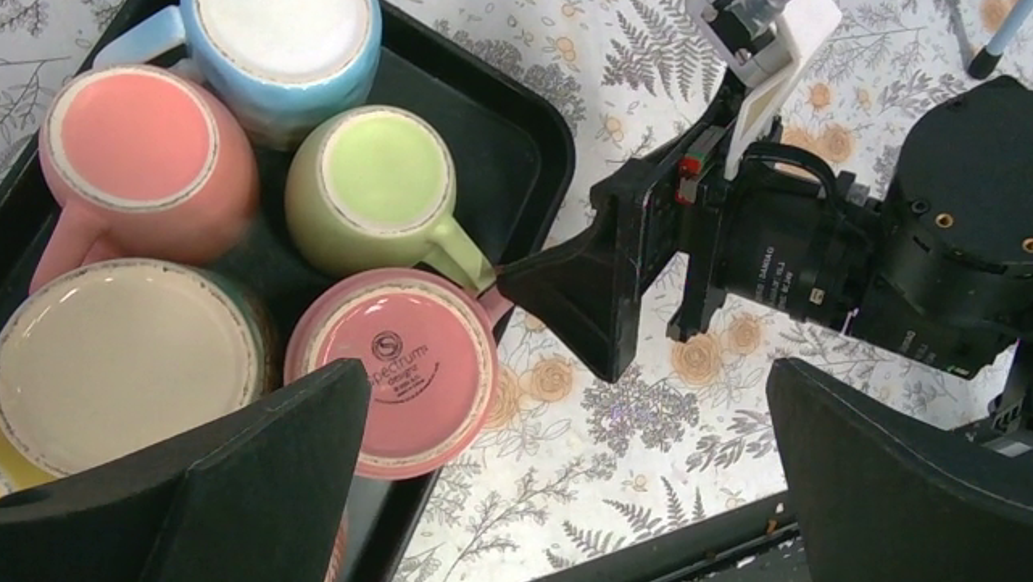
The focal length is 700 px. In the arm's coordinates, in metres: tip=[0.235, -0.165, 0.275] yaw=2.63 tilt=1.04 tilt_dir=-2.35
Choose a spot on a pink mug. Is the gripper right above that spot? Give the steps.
Pink mug: pixel (395, 318)
Spot straight below the gripper: (426, 357)
Error right in the image ≈ -0.013 m
Error up in the image ≈ 0.015 m
Image right, in the arm's axes = (cos(yaw), sin(yaw)) = (cos(2.63), sin(2.63)) = (-0.872, 0.490)
Image up, in the arm's axes = (-sin(yaw), cos(yaw)) = (-0.490, -0.872)
Move = error right × image right + error up × image up = -0.013 × (-0.872, 0.490) + 0.015 × (-0.490, -0.872) = (0.004, -0.019) m
Goal = tip + move = (0.235, -0.165) + (0.004, -0.019) = (0.239, -0.184) m
Distance to move = √(0.004² + (-0.019)²) = 0.019 m
Lined up (within 0.02 m)? 0.019 < 0.02, so yes
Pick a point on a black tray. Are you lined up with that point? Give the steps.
Black tray: pixel (505, 131)
Spot straight below the gripper: (426, 357)
Error right in the image ≈ 0.067 m
Error up in the image ≈ 0.138 m
Image right, in the arm's axes = (cos(yaw), sin(yaw)) = (cos(2.63), sin(2.63)) = (-0.872, 0.490)
Image up, in the arm's axes = (-sin(yaw), cos(yaw)) = (-0.490, -0.872)
Move = error right × image right + error up × image up = 0.067 × (-0.872, 0.490) + 0.138 × (-0.490, -0.872) = (-0.126, -0.088) m
Goal = tip + move = (0.235, -0.165) + (-0.126, -0.088) = (0.109, -0.253) m
Distance to move = √((-0.126)² + (-0.088)²) = 0.154 m
Lined up (within 0.02 m)? 0.154 ≥ 0.02, so no
